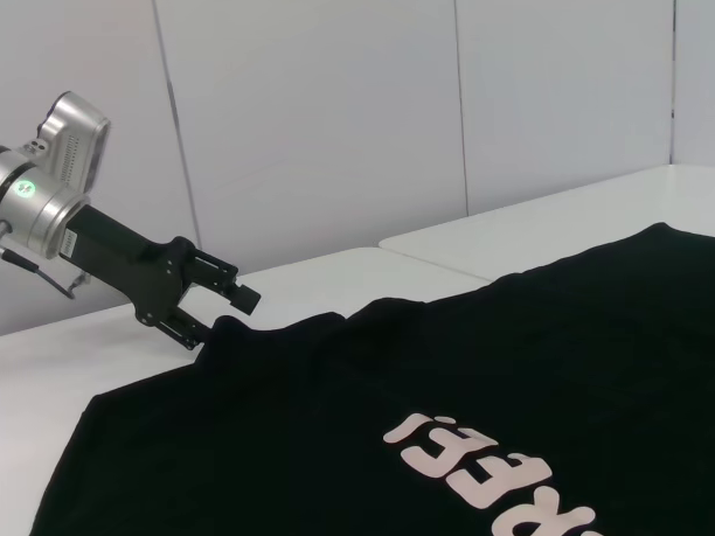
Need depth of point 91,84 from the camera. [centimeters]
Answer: Its depth is about 78.4 centimeters.
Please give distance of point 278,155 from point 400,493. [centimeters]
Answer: ~58.9 centimeters
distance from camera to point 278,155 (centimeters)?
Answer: 89.7 centimeters from the camera.
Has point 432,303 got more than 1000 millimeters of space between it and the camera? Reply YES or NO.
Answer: NO
